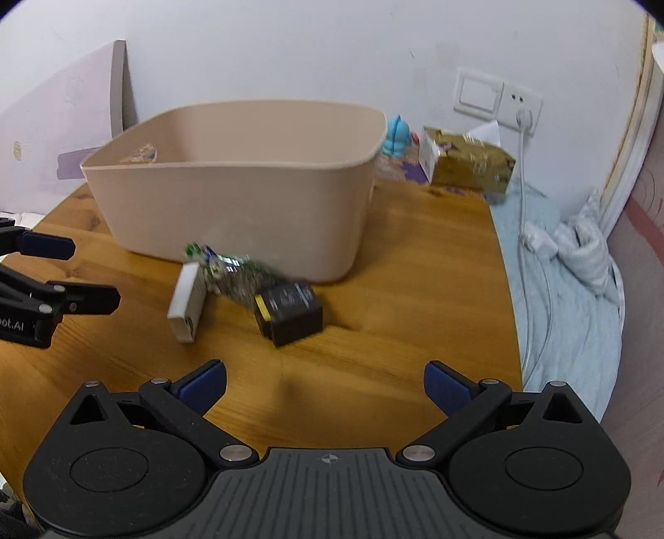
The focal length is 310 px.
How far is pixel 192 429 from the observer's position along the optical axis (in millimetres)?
64

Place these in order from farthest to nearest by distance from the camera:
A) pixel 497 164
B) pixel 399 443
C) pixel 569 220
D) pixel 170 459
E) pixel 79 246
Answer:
1. pixel 569 220
2. pixel 497 164
3. pixel 79 246
4. pixel 399 443
5. pixel 170 459

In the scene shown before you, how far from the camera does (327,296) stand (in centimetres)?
26.8

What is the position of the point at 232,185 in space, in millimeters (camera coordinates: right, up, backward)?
(-66, 72, -192)

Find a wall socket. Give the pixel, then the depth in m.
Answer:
(498,99), 0.434 m

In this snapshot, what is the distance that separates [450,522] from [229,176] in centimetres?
20.7

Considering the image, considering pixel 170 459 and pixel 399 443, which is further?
pixel 399 443

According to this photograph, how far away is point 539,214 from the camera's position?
1.499 ft

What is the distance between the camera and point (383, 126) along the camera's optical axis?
0.887 ft

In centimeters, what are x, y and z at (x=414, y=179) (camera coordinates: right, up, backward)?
(12.7, 17.1, -43.5)

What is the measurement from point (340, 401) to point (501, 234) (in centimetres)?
38.5

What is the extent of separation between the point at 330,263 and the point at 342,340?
0.061 metres

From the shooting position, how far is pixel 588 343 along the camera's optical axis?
0.324 metres

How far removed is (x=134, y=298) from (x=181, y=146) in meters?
0.242

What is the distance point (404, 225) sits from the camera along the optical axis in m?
0.348

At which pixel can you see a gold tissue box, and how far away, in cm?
(469, 165), 39.1 cm

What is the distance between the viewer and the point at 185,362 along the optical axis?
21.8 cm

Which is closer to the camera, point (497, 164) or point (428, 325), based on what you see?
point (428, 325)

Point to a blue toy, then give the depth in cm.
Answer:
(396,137), 46.3 cm

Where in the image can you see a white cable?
(523, 207)

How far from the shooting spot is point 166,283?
0.273 metres

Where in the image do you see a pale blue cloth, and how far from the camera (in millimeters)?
[560,290], 378 millimeters
